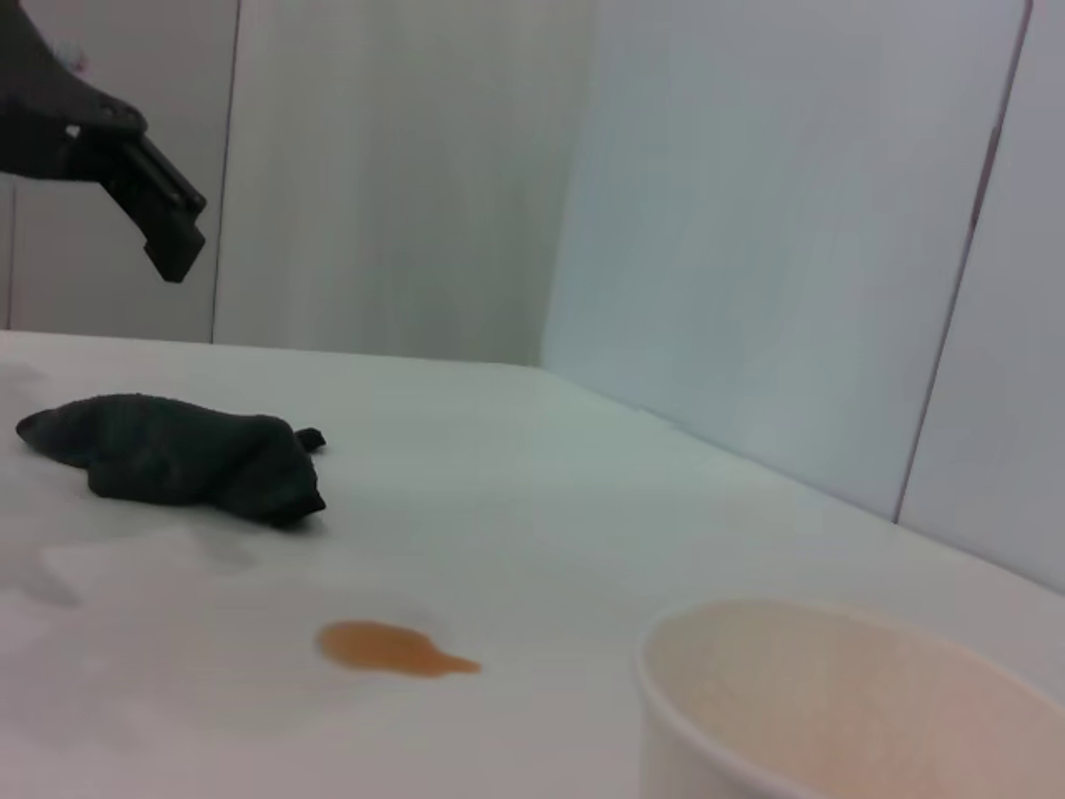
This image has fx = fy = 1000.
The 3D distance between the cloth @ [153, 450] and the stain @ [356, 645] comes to 134 millimetres.
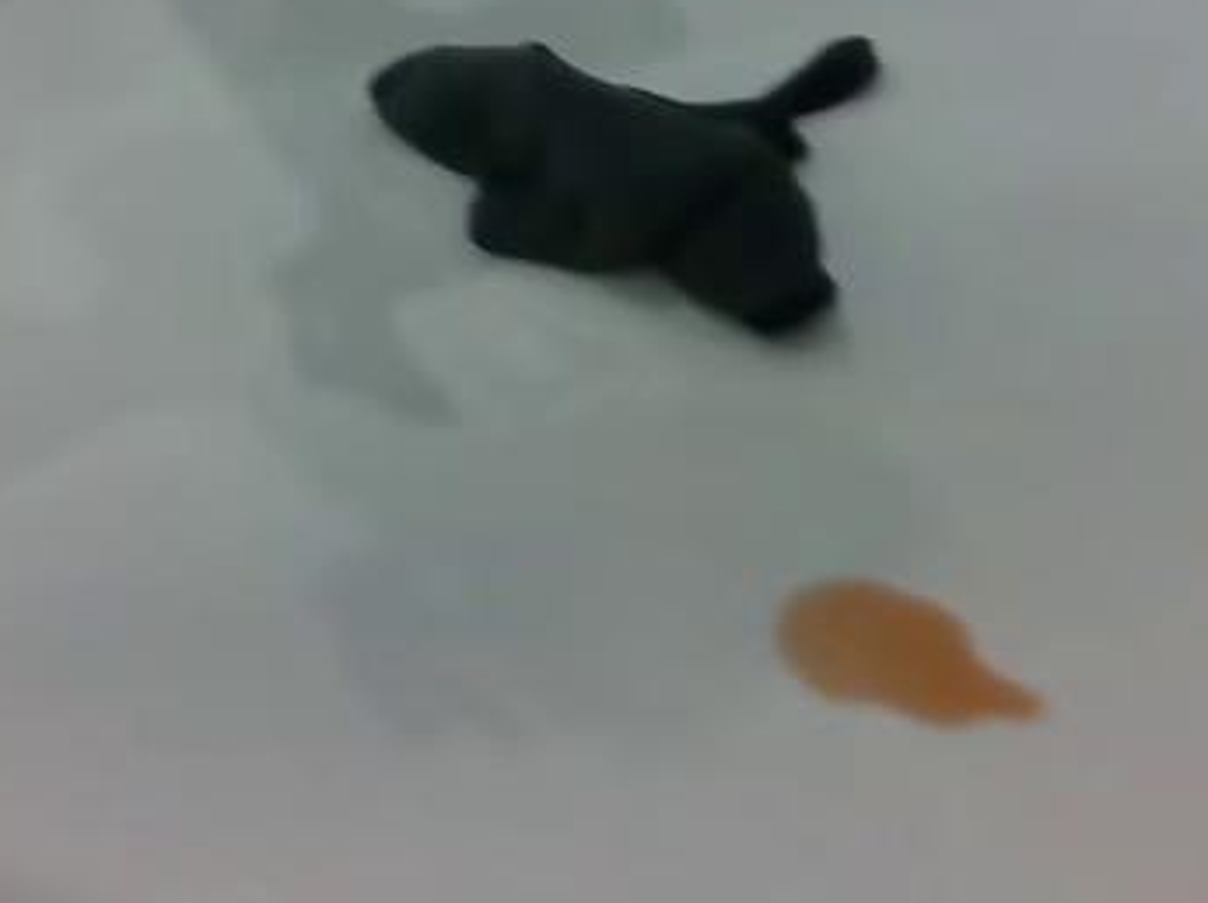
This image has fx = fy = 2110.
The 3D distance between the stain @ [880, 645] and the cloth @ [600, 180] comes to 139 millimetres.
